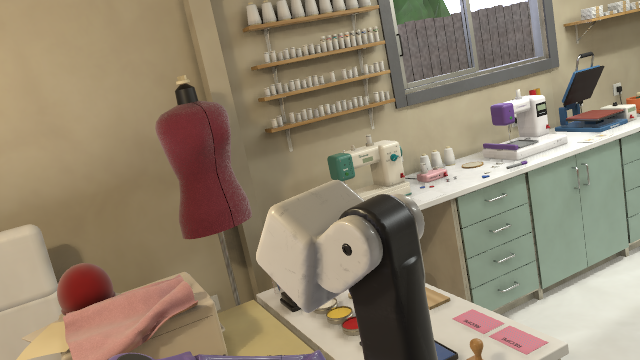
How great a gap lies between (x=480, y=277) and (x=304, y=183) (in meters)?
1.045

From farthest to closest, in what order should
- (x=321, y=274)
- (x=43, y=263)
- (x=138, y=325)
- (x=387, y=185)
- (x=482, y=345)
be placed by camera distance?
(x=387, y=185) → (x=43, y=263) → (x=138, y=325) → (x=482, y=345) → (x=321, y=274)

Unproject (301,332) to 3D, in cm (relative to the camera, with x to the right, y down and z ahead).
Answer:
(-5.6, 46.5, 167.8)

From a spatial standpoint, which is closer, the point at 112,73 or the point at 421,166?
the point at 112,73

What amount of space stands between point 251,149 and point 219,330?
1383 mm

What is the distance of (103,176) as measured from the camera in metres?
2.519

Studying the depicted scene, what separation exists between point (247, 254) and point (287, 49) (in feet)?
3.477

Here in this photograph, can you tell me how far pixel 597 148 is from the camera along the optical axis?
10.351 ft

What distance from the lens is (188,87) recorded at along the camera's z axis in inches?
90.15

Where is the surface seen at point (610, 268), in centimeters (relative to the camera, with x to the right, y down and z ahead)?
(173.6, 52.9, 328.5)

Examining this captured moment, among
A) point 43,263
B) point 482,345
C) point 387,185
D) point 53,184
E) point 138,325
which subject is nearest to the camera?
point 482,345

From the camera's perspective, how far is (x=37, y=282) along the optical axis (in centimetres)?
214.2

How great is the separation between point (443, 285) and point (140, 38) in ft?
6.525

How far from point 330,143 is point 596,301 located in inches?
65.42

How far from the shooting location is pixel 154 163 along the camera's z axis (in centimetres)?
261.4

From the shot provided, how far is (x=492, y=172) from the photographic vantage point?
9.598 ft

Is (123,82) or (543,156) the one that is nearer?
(123,82)

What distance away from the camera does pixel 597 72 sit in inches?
136.56

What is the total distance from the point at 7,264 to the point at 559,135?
2.875 m

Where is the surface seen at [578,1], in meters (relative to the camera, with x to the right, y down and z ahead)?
(1.773, -1.224, 3.772)

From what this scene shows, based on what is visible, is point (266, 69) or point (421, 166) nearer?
point (266, 69)

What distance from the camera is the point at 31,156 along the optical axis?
7.813 ft

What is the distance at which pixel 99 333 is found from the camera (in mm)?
1455
